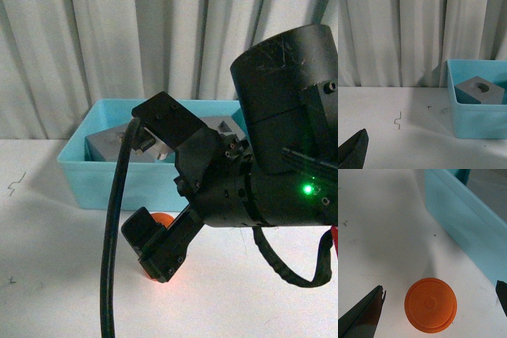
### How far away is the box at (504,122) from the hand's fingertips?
Looks like 36.2 centimeters.

